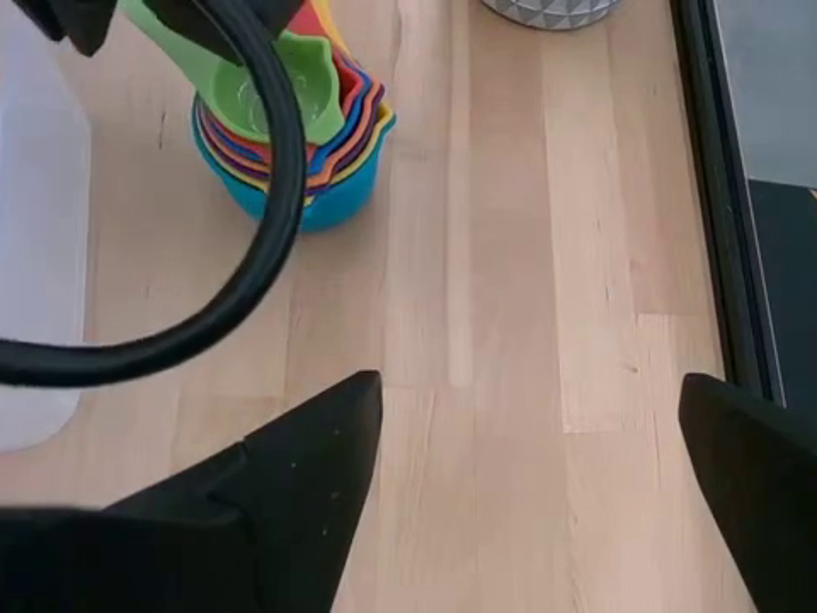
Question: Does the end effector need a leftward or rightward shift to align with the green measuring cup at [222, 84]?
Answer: left

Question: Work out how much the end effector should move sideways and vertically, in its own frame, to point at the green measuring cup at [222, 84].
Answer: left: 12.1 centimeters, then up: 6.1 centimeters

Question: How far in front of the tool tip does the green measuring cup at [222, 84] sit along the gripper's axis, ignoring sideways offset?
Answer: approximately 15.6 centimeters

